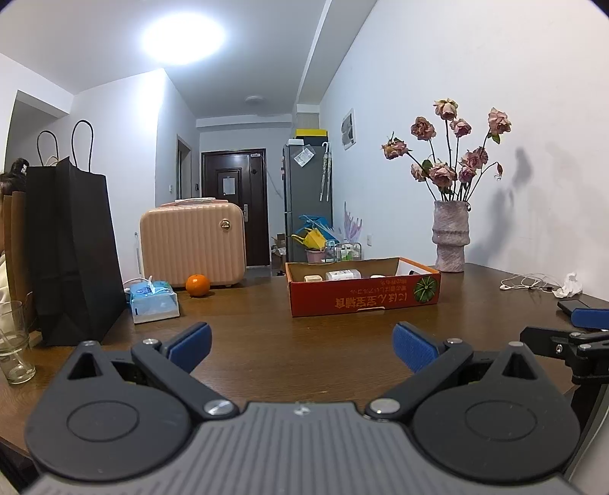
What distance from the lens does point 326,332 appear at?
472 millimetres

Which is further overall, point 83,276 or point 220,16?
point 220,16

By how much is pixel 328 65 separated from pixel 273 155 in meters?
2.448

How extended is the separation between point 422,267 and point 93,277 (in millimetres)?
718

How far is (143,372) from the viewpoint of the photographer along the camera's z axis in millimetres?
73

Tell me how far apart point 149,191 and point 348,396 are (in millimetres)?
2988

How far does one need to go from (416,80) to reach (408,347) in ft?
5.346

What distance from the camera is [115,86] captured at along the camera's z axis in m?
2.366

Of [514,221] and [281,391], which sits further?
[514,221]

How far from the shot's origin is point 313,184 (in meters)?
3.362

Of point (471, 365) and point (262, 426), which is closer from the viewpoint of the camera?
point (262, 426)

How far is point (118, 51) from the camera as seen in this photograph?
1.864m

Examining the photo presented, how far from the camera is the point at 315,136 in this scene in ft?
11.070

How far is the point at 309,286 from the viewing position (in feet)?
1.769

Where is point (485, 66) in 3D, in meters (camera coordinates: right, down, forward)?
(0.700, -0.722, 0.749)

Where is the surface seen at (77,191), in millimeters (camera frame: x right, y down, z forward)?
(-408, -112, 385)

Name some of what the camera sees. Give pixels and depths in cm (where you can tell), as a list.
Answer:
- black paper bag (72, 247): 35.6 cm
- drinking glass (13, 342)
- red box (363, 295): 55.4 cm
- pink case (192, 243): 74.5 cm

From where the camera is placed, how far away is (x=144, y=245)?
71.8 centimetres
